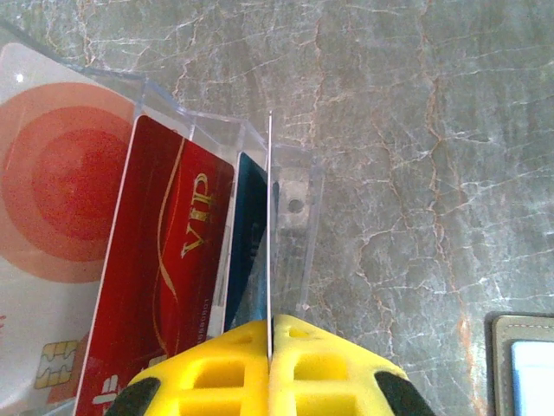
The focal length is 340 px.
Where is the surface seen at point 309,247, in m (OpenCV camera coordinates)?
(0.017, 0.018, 0.156)

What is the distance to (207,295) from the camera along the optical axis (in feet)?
0.413

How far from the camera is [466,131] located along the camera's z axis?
0.521ft

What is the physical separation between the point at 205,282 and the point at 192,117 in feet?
0.283

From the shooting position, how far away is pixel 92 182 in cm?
8.9

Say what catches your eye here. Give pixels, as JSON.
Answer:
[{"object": "clear tray", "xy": [299, 178]}, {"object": "credit card", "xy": [270, 217]}]

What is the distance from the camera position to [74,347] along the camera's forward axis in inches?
3.55

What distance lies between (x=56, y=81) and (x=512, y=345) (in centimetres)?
18.9

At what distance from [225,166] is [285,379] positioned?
0.283 feet

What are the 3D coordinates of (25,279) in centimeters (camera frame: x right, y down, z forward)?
(-5.9, 1.7, 8.0)

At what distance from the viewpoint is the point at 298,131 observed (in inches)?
6.46

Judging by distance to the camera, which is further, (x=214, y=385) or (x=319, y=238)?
(x=319, y=238)

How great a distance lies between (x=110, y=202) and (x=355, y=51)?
13.6 cm

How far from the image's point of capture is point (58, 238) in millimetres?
85

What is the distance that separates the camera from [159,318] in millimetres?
104

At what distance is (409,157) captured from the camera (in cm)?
15.9
